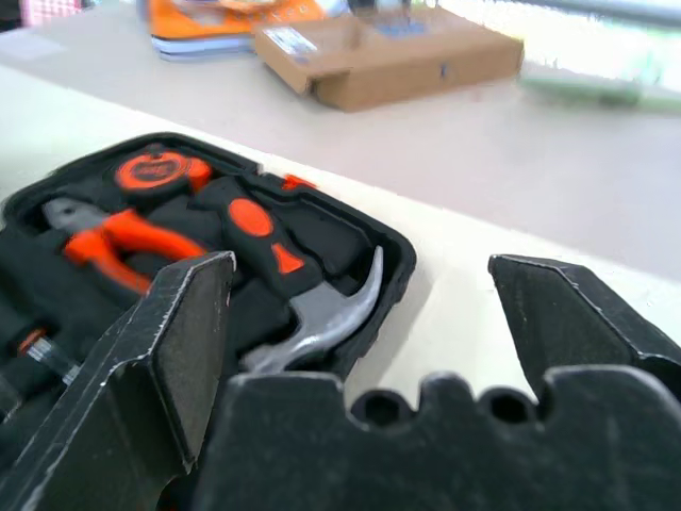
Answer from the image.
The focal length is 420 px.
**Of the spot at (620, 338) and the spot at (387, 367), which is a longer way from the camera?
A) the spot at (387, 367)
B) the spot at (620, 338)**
A

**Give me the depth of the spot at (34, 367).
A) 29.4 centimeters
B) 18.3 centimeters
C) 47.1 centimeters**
B

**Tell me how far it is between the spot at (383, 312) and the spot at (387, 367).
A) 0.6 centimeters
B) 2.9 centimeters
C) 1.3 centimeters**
B

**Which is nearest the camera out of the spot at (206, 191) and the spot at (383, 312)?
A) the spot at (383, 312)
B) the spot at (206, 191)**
A

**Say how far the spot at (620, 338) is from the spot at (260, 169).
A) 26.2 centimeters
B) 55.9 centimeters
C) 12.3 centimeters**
A

